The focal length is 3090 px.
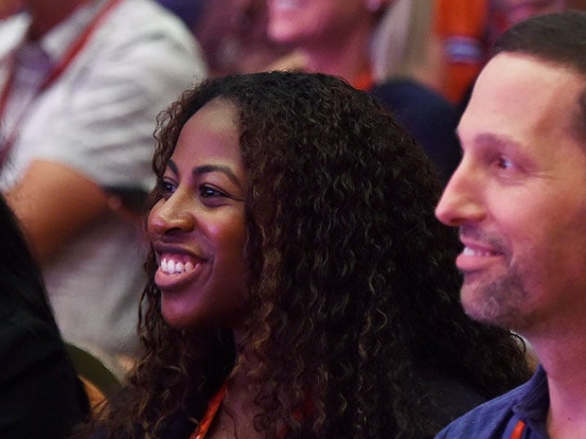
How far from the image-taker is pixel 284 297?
4573mm

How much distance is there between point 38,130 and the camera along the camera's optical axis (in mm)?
7772

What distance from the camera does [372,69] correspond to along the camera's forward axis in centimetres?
817

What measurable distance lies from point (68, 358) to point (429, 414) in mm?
976

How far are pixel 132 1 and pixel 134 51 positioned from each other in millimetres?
271

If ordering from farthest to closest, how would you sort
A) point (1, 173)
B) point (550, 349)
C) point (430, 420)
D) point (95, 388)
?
point (1, 173), point (95, 388), point (430, 420), point (550, 349)

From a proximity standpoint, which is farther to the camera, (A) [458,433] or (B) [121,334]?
(B) [121,334]

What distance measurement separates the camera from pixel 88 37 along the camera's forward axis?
797 centimetres

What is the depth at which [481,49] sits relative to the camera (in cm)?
941

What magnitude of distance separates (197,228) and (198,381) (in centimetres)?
35

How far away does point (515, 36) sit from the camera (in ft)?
12.3

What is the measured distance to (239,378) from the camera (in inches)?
190

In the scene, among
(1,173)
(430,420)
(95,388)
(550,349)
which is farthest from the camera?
(1,173)

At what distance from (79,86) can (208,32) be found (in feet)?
5.50

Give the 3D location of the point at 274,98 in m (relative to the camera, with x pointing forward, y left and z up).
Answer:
(4.75, 0.03, 0.19)

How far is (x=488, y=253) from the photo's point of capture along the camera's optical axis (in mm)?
3705

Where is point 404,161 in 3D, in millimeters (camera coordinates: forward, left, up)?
(4784, -173, 90)

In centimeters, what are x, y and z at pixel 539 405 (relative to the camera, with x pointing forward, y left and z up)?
(387, -31, -23)

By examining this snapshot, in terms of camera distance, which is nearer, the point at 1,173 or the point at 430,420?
the point at 430,420

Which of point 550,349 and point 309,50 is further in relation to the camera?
point 309,50

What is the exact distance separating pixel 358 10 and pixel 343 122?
3368 millimetres

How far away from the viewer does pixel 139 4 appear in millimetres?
7972

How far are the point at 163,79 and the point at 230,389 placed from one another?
2.96m
